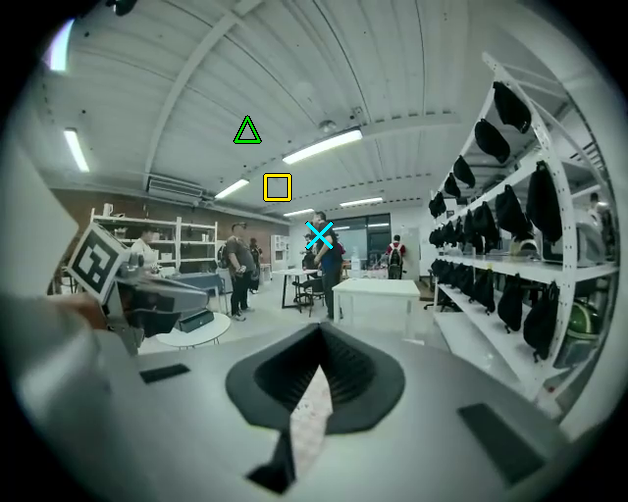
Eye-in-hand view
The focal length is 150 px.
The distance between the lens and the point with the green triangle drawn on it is 156 centimetres.
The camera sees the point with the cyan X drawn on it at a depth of 210 centimetres.
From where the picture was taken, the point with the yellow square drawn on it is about 364 centimetres away.
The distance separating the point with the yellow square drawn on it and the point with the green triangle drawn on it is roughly 209 centimetres.
